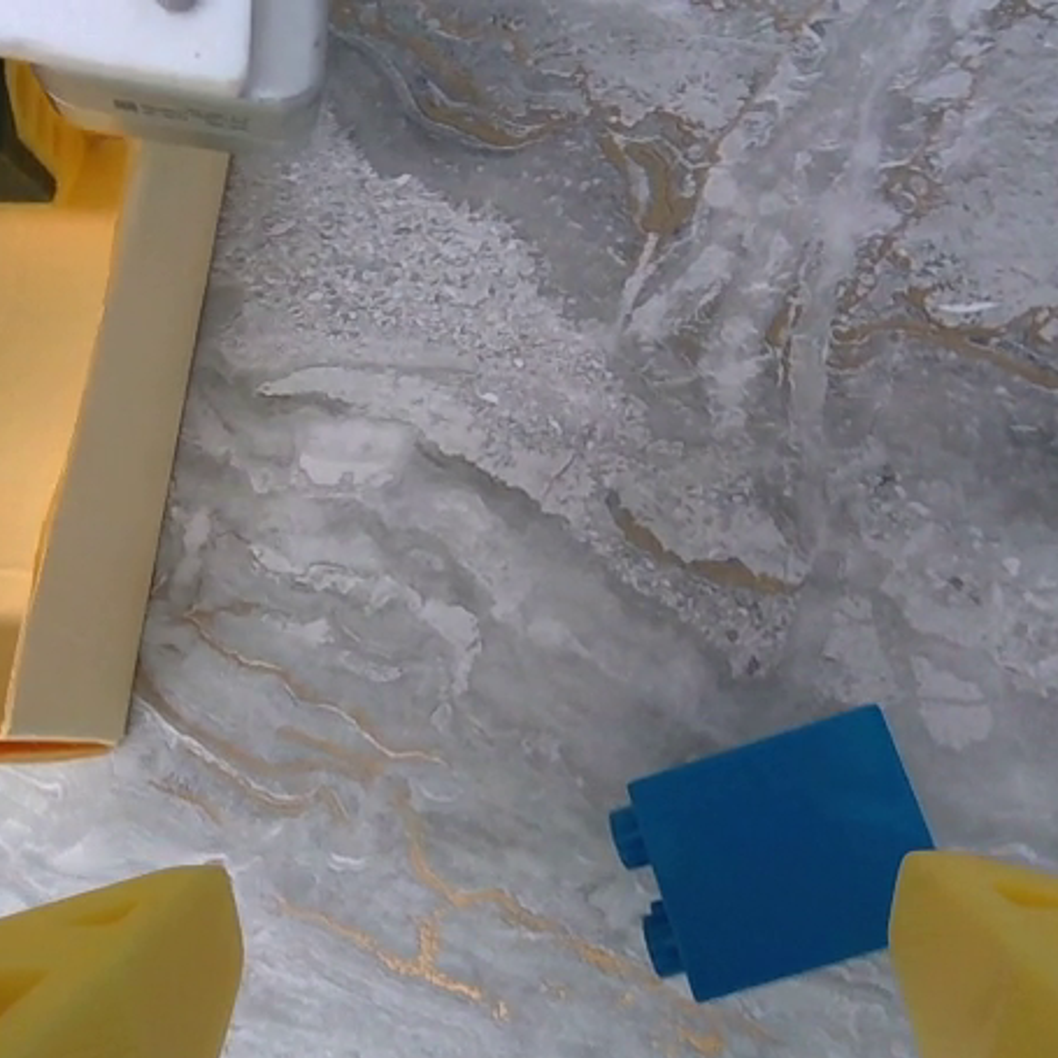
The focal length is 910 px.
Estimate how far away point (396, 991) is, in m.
0.163
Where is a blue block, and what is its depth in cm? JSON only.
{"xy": [775, 842], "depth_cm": 12.8}
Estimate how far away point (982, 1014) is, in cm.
7.6
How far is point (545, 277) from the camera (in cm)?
19.1
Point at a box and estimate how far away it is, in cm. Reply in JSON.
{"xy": [1, 349], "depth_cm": 21.0}
